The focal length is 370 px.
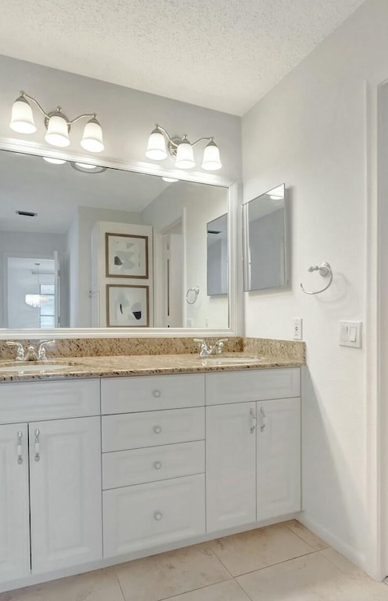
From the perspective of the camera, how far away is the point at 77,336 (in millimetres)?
1991

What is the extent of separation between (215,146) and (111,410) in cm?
167

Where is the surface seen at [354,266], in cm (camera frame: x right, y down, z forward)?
(68, -13, 163)

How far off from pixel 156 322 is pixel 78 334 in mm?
456

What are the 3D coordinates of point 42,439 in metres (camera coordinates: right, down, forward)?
(-0.58, 0.54, 1.37)

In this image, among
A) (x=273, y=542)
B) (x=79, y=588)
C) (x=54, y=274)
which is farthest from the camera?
(x=54, y=274)

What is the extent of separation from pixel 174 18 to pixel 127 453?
188 centimetres

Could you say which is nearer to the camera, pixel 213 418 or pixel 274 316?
pixel 213 418

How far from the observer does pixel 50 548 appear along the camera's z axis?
134cm

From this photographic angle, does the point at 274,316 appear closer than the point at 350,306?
No

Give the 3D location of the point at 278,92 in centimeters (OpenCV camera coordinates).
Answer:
(46, -113, 218)

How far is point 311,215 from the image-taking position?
1896mm

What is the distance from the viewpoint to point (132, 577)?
142cm

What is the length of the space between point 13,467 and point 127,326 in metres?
0.99

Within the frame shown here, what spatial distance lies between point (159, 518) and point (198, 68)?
221 centimetres

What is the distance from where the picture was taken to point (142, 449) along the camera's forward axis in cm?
152

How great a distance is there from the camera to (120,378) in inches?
59.0

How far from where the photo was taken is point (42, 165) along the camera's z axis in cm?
202

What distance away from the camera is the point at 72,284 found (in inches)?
80.5

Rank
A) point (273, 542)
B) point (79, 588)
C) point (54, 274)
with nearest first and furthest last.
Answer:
point (79, 588) → point (273, 542) → point (54, 274)

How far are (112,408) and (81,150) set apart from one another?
4.64ft

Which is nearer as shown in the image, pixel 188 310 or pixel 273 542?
pixel 273 542

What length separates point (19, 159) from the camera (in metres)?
1.96
